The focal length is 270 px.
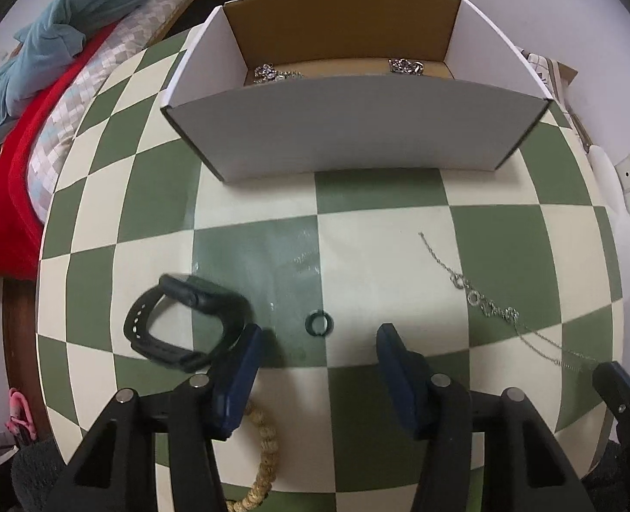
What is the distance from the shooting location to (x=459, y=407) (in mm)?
60

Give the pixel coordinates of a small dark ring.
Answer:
[317, 323]

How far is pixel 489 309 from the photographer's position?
0.394 ft

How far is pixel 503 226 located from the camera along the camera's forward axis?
129 mm

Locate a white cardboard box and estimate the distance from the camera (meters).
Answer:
(359,125), 0.109 meters

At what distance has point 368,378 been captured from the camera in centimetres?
12.0

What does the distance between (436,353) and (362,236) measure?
73mm

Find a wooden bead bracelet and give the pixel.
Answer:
(264, 449)

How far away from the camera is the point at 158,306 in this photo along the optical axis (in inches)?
5.56

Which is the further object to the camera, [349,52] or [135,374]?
[349,52]

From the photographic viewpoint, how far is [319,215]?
0.143m

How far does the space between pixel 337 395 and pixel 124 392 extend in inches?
3.84

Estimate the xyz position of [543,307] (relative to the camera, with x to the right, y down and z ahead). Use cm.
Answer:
(13.9, 3.1, 11.5)

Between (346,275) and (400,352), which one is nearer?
(400,352)

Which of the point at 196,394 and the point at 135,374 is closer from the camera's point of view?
the point at 196,394

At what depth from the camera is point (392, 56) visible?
0.542 feet

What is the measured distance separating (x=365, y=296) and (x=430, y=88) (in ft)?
0.333

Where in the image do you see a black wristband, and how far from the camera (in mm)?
[183,320], 138 mm

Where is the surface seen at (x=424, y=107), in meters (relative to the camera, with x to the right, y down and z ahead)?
(0.047, -0.064, 0.094)

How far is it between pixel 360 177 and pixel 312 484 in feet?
0.589

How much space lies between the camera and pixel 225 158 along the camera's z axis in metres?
0.129
